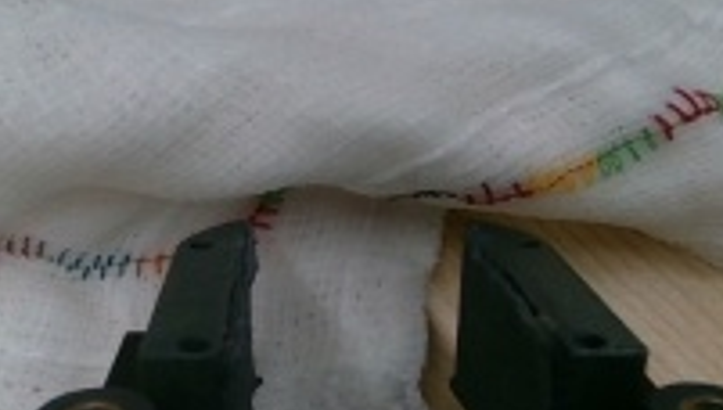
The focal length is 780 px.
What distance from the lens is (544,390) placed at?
71 millimetres

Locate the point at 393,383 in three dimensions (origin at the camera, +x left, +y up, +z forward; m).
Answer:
(-0.004, -0.025, 0.109)

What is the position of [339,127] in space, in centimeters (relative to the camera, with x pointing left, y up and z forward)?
(0.3, 1.0, 10.5)

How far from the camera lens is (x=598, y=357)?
69 millimetres

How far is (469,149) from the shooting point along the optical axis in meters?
0.111

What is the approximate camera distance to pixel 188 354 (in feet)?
0.219

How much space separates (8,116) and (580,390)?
0.230 ft

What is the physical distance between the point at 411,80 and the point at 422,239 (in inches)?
0.90

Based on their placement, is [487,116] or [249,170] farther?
[487,116]

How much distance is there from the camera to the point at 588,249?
0.406 ft

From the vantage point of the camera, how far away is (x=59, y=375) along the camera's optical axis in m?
0.088

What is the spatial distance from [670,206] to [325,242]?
0.053 m

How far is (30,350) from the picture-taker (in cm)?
8.8

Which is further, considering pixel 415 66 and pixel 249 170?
pixel 415 66

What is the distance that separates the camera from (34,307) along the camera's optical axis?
0.089 metres

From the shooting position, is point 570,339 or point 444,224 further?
point 444,224

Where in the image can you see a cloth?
(253, 16)
